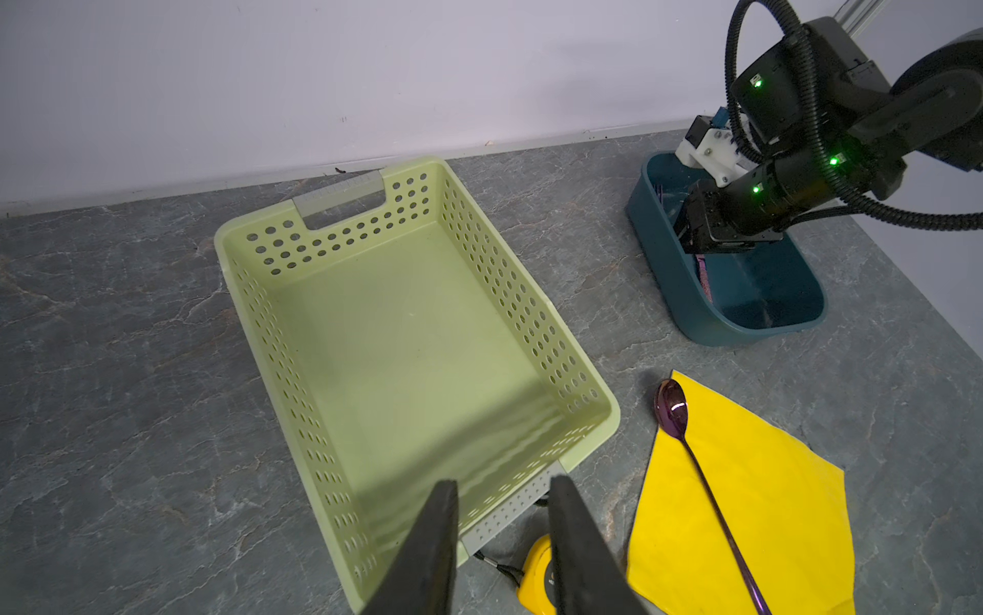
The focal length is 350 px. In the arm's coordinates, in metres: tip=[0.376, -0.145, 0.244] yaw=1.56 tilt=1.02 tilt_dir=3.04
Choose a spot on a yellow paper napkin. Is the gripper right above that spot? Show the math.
Yellow paper napkin: pixel (771, 506)
Where the gripper would land: (452, 519)
Gap right in the picture: about 0.307 m
Gap up in the picture: about 0.008 m
Picture right, in the arm's axes = (cos(yaw), sin(yaw)) = (cos(1.56), sin(1.56)) = (0.011, 1.000)
Picture up, in the arm's axes = (-sin(yaw), cos(yaw)) = (-1.000, 0.011)
Move = gap right * picture right + gap up * picture up = 0.307 * (0.011, 1.000) + 0.008 * (-1.000, 0.011) = (-0.005, 0.307) m
Target = tip + move = (0.376, -0.145) + (-0.005, 0.307) = (0.371, 0.162) m
Length of the move = sqrt((-0.005)^2 + 0.307^2) = 0.307 m
Lined up (within 0.02 m)? 0.307 >= 0.02, so no
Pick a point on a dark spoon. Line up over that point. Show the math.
Dark spoon: pixel (672, 408)
Where the gripper would land: (452, 519)
Gap right in the picture: about 0.210 m
Gap up in the picture: about 0.087 m
Picture right, in the arm's axes = (cos(yaw), sin(yaw)) = (cos(1.56), sin(1.56)) = (0.011, 1.000)
Picture up, in the arm's axes = (-sin(yaw), cos(yaw)) = (-1.000, 0.011)
Move = gap right * picture right + gap up * picture up = 0.210 * (0.011, 1.000) + 0.087 * (-1.000, 0.011) = (-0.085, 0.211) m
Target = tip + move = (0.376, -0.145) + (-0.085, 0.211) = (0.291, 0.066) m
Length of the move = sqrt((-0.085)^2 + 0.211^2) = 0.227 m
Already lined up (within 0.02 m)? 0.227 >= 0.02, so no
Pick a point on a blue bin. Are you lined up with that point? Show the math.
Blue bin: pixel (692, 319)
Where the gripper would land: (452, 519)
Gap right in the picture: about 0.249 m
Gap up in the picture: about 0.176 m
Picture right, in the arm's axes = (cos(yaw), sin(yaw)) = (cos(1.56), sin(1.56)) = (0.011, 1.000)
Picture up, in the arm's axes = (-sin(yaw), cos(yaw)) = (-1.000, 0.011)
Move = gap right * picture right + gap up * picture up = 0.249 * (0.011, 1.000) + 0.176 * (-1.000, 0.011) = (-0.173, 0.251) m
Target = tip + move = (0.376, -0.145) + (-0.173, 0.251) = (0.203, 0.106) m
Length of the move = sqrt((-0.173)^2 + 0.251^2) = 0.305 m
Lined up (within 0.02 m)? 0.305 >= 0.02, so no
